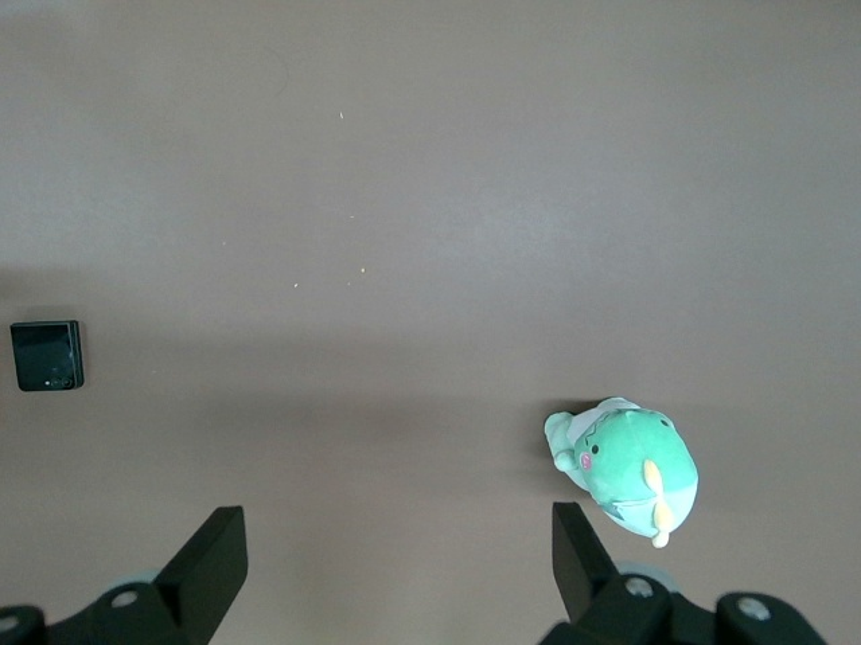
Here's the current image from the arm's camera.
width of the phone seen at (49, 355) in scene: 77 mm
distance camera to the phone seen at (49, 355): 617 mm
